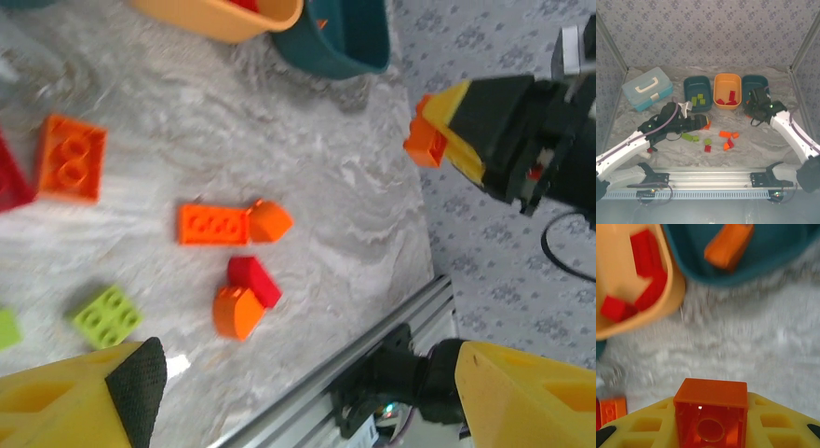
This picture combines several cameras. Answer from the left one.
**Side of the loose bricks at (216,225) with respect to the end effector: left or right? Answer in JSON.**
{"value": "left"}

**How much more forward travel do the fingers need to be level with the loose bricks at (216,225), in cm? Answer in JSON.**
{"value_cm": 20.5}

